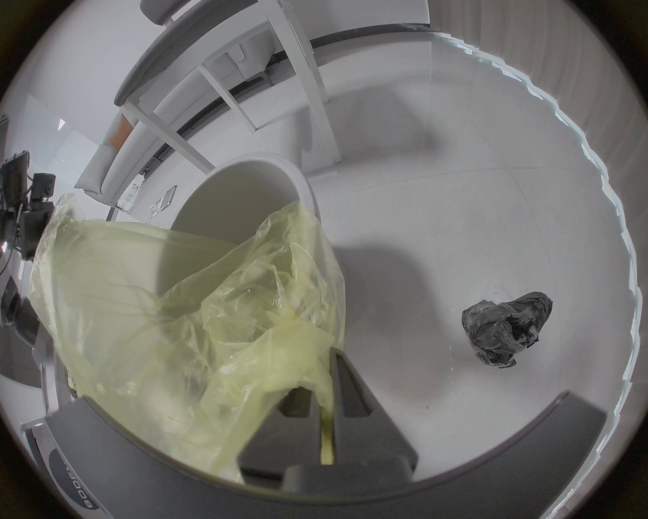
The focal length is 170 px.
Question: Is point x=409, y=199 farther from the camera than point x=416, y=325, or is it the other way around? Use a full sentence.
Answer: Of the pair point x=409, y=199 and point x=416, y=325, the one farther out is point x=409, y=199.

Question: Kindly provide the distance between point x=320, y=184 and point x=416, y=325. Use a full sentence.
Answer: A straight line from point x=320, y=184 to point x=416, y=325 would be 37.8 cm long.

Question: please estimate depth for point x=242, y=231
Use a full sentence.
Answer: From the lens, point x=242, y=231 is about 25.5 cm away.

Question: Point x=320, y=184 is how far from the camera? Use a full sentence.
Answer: Judging by eye, point x=320, y=184 is 42.0 cm from the camera.

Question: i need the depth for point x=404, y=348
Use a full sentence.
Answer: The z-distance from the camera to point x=404, y=348 is 27.1 cm.

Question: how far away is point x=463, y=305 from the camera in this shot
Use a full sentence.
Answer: The estimated depth of point x=463, y=305 from the camera is 25.6 cm.

